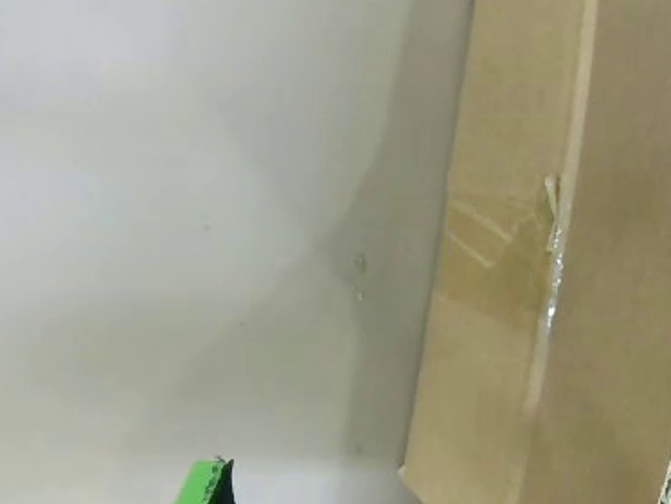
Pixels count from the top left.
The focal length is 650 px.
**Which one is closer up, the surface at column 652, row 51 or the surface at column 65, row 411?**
The surface at column 652, row 51 is closer to the camera.

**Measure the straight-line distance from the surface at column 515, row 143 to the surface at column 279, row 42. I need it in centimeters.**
roughly 11.4 cm

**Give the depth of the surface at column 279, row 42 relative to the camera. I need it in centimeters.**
28.4 cm from the camera.

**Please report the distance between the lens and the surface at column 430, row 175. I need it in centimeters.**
Depth: 30.8 cm.

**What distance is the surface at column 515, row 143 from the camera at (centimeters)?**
The surface at column 515, row 143 sits about 24.5 cm away.

